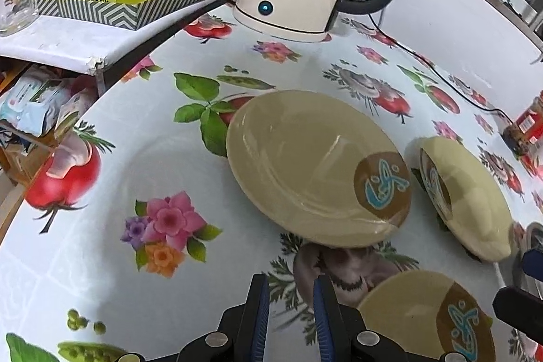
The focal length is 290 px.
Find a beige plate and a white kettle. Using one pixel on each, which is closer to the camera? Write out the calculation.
Beige plate: at (312, 161), depth ≈ 21.9 cm
White kettle: at (286, 4), depth ≈ 29.4 cm
Compare the depths: 21.9 < 29.4
Closer to the camera: beige plate
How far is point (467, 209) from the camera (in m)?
0.258
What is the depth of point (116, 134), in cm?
18.6
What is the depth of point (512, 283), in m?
0.237
